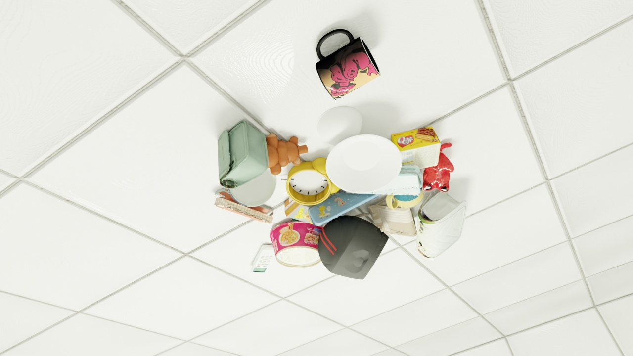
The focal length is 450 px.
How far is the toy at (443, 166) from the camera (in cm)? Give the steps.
Endpoints: (445, 142), (443, 192)
Physical span ≈ 12.9 cm
Apparent span = √((445 - 443)² + (192 - 142)²) = 50 px
Distance = focal length × physical span / apparent span = 450 × 12.9 / 50 = 116.1 cm
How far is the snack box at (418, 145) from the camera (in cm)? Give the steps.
Endpoints: (391, 141), (439, 141)
Physical span ≈ 11.7 cm
Apparent span = 439 - 391 = 48 px
Distance = focal length × physical span / apparent span = 450 × 11.7 / 48 = 109.7 cm
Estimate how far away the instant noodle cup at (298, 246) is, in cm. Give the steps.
Endpoints: (269, 234), (320, 234)
Physical span ≈ 14.9 cm
Apparent span = 320 - 269 = 51 px
Distance = focal length × physical span / apparent span = 450 × 14.9 / 51 = 131.5 cm
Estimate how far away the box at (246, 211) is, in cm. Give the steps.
Endpoints: (215, 195), (273, 215)
Physical span ≈ 16.3 cm
Apparent span = √((273 - 215)² + (215 - 195)²) = 61 px
Distance = focal length × physical span / apparent span = 450 × 16.3 / 61 = 120.2 cm
